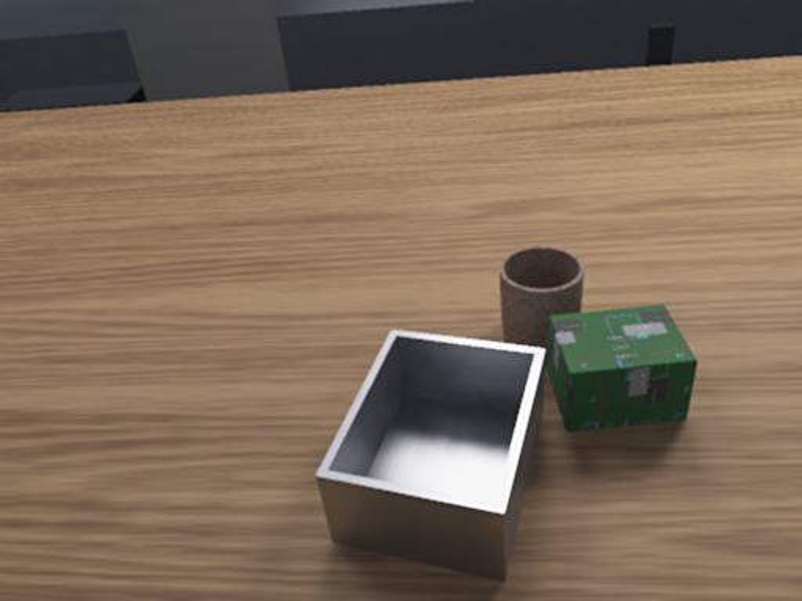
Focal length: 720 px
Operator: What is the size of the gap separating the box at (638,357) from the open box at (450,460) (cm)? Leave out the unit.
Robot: 1.0
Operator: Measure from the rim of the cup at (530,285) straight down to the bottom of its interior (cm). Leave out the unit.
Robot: 4.6
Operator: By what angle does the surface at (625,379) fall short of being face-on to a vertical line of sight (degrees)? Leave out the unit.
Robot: 90
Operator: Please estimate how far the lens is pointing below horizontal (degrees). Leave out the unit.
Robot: 36
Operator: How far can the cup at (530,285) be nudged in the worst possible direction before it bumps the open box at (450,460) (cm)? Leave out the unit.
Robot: 4.9
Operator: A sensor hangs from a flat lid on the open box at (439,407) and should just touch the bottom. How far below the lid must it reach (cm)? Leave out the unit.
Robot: 4.7
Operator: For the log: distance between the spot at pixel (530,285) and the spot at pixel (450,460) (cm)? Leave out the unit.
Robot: 14.6
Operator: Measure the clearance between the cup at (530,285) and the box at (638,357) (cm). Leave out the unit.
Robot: 1.2
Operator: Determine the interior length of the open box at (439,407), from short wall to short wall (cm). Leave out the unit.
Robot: 10.1
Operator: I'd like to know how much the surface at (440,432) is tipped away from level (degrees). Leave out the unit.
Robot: 0
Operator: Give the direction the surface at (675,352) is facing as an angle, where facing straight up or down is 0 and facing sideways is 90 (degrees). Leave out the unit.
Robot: 0
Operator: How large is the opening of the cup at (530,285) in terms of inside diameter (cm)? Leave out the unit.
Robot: 4.6
